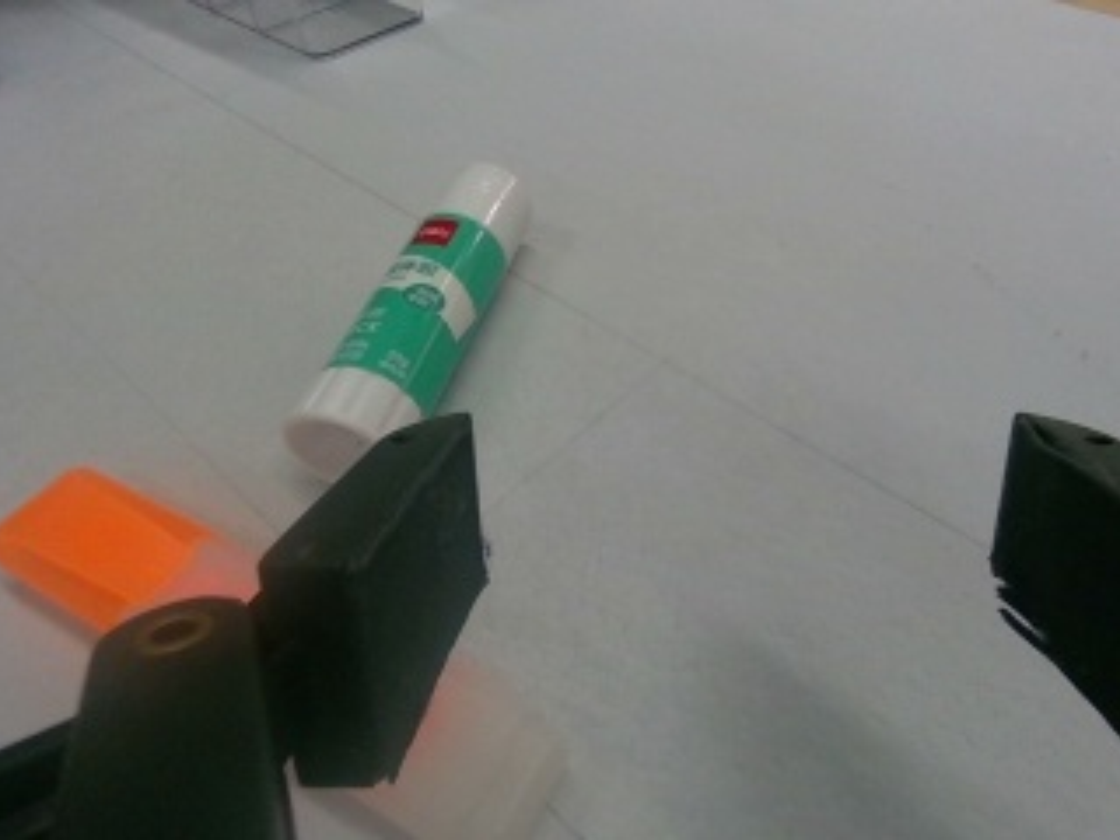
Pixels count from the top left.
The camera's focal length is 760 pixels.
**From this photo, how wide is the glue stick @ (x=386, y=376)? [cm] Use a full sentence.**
In reality, the glue stick @ (x=386, y=376) is 2.4 cm wide.

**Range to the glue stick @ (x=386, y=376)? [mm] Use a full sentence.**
The distance between the lens and the glue stick @ (x=386, y=376) is 159 mm.

